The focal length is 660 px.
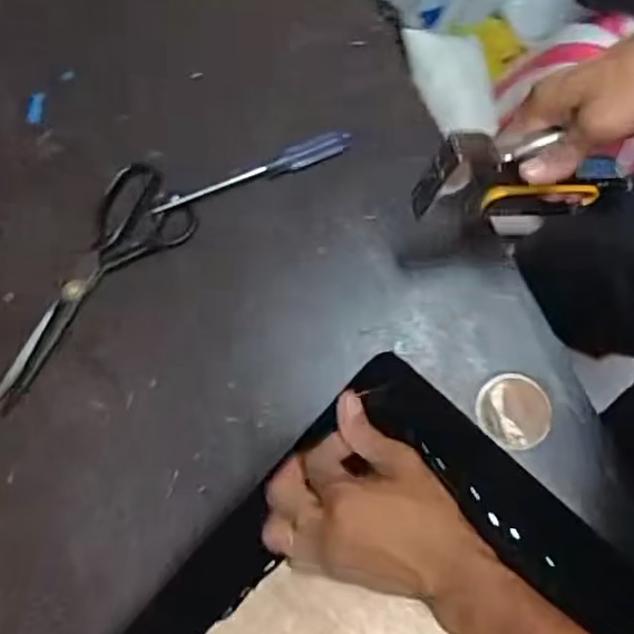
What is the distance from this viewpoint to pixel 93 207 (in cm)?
63.0

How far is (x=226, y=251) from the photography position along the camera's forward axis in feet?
1.99

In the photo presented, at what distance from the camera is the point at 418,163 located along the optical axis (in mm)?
612

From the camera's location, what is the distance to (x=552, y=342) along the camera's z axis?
57.5 cm

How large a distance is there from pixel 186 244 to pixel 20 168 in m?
0.20

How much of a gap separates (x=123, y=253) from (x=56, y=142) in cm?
14.6

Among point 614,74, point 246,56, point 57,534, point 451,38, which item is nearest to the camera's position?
point 614,74

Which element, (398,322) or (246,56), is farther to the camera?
(246,56)

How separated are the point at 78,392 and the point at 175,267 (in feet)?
0.44

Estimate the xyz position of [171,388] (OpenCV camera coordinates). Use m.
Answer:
(-0.126, 0.059, 0.583)

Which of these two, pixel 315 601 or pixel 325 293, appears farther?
pixel 325 293

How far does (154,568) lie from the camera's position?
541mm

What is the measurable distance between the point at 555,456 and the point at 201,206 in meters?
0.37

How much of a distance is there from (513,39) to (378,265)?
96.8 cm

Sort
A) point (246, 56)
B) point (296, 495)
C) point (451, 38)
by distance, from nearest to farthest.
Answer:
point (296, 495), point (246, 56), point (451, 38)

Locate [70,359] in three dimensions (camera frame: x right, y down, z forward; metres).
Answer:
(-0.217, 0.035, 0.596)

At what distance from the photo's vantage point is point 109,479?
57.2 centimetres

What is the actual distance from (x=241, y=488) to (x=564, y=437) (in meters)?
0.27

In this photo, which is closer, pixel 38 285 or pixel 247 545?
pixel 247 545

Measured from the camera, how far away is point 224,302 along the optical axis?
59.7 centimetres

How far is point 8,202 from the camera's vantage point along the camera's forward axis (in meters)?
0.64

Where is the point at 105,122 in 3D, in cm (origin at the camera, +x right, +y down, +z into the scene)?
(-21.7, -20.0, 66.0)

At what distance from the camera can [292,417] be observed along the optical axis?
0.58 metres
